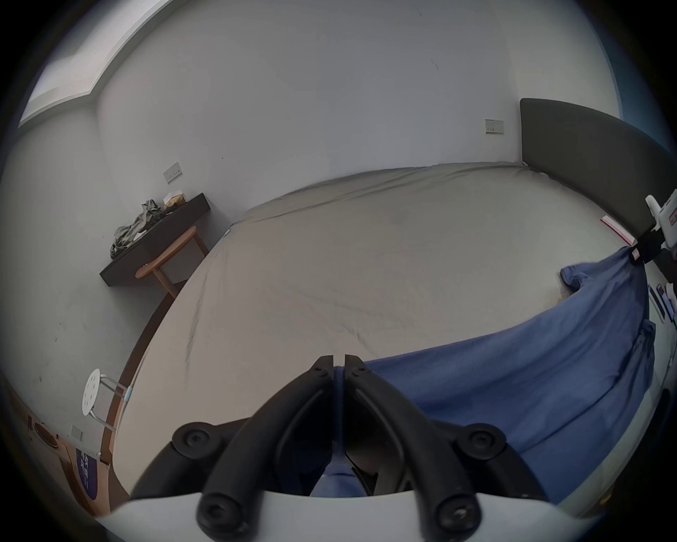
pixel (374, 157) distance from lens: 103 cm
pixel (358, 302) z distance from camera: 38 cm
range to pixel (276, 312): 42 cm
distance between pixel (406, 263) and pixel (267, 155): 105 cm
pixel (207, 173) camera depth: 104 cm
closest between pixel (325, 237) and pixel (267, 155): pixel (325, 237)
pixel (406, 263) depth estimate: 43 cm
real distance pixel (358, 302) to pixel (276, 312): 18 cm
